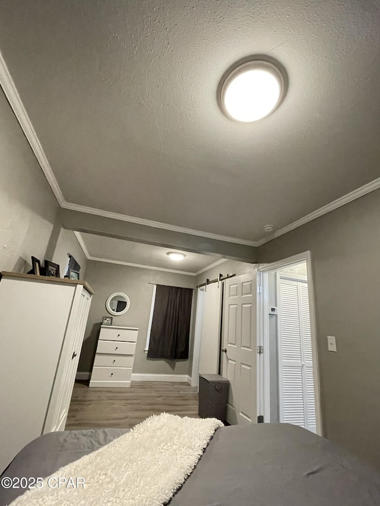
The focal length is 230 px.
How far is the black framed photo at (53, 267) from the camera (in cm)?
221.9
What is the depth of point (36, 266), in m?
1.91
